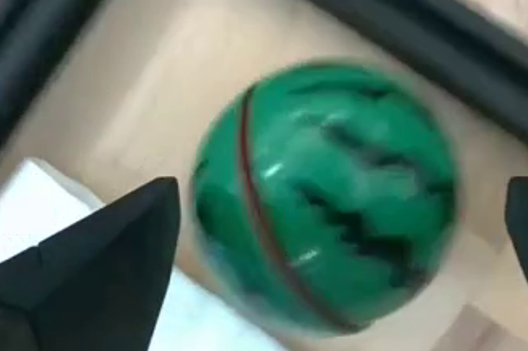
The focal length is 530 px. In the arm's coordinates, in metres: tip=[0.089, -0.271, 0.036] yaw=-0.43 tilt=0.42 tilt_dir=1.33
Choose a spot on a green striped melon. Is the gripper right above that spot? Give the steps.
Green striped melon: pixel (324, 196)
Spot straight below the gripper: (359, 200)
Offset right in the image ~ -0.007 m
Offset up in the image ~ 0.001 m
Image right, in the arm's axes = (cos(yaw), sin(yaw)) = (cos(-0.43), sin(-0.43)) = (0.909, -0.417)
Image up, in the arm's axes = (-sin(yaw), cos(yaw)) = (0.417, 0.909)
Move = offset right * image right + offset up * image up = -0.007 * (0.909, -0.417) + 0.001 * (0.417, 0.909) = (-0.006, 0.004) m
Target = tip + move = (0.089, -0.271) + (-0.006, 0.004) = (0.083, -0.267) m
Length of the move = sqrt((-0.006)**2 + 0.004**2) = 0.007 m
Lined up (within 0.02 m)? 0.007 < 0.02, so yes
